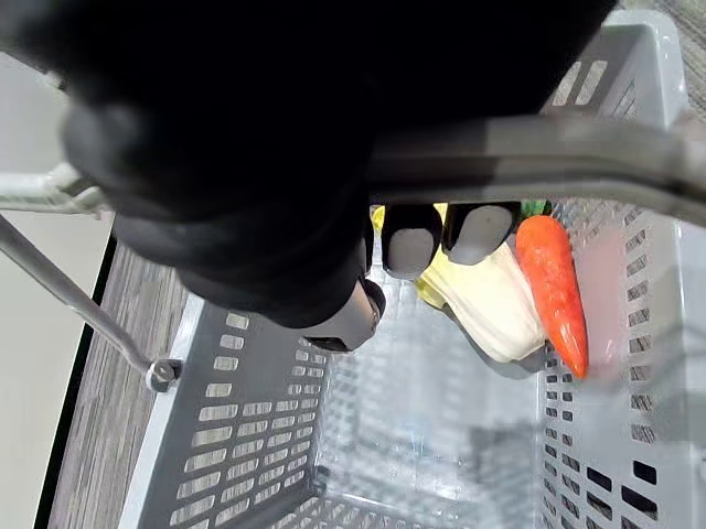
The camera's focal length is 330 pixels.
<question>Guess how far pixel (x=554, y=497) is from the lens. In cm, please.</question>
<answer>Estimated at 28.5 cm.</answer>
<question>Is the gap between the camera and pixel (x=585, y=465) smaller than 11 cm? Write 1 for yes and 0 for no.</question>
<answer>0</answer>
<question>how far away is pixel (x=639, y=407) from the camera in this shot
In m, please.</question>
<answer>Estimated at 0.175 m.</answer>
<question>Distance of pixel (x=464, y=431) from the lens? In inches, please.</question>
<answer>13.9 in, roughly.</answer>
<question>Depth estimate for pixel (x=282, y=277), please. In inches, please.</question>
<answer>The depth is 2.6 in.</answer>
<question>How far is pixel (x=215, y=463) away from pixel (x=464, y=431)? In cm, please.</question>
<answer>It comes to 25.4 cm.</answer>
